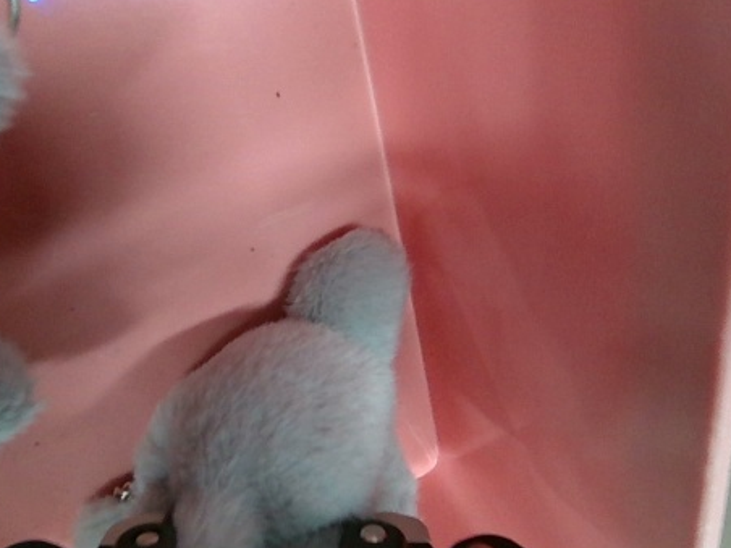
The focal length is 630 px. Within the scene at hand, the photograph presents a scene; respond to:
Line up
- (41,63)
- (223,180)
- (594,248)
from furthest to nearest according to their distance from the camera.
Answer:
1. (223,180)
2. (41,63)
3. (594,248)

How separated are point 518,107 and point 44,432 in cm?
14.3

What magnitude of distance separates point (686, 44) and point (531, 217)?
1.79 inches

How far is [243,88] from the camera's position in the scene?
0.140 metres

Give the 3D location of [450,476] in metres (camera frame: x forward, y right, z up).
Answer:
(0.217, 0.028, -0.069)

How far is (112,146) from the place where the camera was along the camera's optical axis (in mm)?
135

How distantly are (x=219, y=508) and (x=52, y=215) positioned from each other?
75mm

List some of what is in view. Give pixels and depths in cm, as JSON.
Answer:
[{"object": "small gray fuzzy toy", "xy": [280, 466], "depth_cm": 12.6}]

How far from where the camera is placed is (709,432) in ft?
0.312

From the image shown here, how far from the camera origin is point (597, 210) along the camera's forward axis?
9.8 cm

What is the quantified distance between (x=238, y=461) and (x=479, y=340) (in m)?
0.064

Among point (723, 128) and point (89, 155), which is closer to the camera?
point (723, 128)

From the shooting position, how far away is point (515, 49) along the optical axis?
0.327ft

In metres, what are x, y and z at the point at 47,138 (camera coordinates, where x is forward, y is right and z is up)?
(0.129, -0.069, 0.029)

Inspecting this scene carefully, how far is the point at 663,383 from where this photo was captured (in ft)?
0.328

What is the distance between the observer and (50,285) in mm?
144

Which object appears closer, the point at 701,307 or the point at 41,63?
the point at 701,307

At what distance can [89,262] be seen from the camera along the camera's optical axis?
0.145 metres
